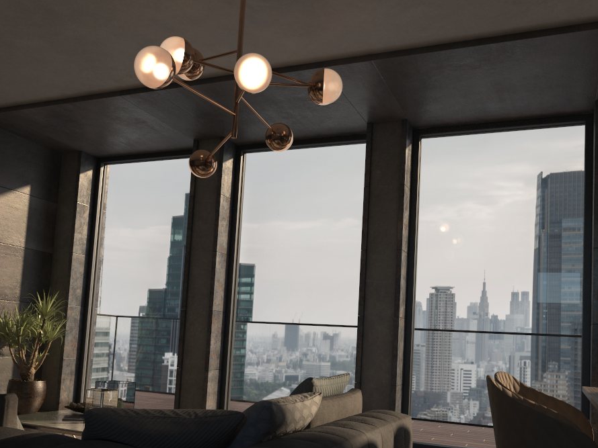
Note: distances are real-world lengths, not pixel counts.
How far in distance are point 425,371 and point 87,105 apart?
13.0 feet

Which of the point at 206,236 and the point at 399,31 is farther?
the point at 206,236

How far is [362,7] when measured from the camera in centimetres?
391

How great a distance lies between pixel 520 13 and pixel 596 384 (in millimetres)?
2758

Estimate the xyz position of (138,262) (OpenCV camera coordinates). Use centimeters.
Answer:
(-184, 44, 679)

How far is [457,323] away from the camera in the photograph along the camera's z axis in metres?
5.25

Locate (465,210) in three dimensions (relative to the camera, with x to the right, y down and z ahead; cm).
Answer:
(151, -12, 544)

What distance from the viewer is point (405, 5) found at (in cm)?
386

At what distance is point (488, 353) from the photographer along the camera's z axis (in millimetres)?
5097

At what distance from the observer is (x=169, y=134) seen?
20.7 ft

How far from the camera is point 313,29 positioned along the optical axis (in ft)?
13.8

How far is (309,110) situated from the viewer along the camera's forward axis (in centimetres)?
547

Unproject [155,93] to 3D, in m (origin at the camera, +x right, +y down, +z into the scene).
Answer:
(-1.25, -1.12, 5.30)

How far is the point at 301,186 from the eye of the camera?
20.2 ft

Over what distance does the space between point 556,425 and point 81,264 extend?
587cm

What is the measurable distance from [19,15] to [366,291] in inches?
135

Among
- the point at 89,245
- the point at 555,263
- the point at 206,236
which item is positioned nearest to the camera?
the point at 555,263

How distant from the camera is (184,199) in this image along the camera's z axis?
6702 millimetres

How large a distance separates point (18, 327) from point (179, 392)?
1.74m

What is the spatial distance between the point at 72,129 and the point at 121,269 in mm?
1616

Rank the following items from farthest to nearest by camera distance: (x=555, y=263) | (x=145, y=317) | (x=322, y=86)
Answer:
1. (x=145, y=317)
2. (x=555, y=263)
3. (x=322, y=86)

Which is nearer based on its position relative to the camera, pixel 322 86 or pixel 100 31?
pixel 322 86

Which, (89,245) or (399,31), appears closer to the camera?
(399,31)
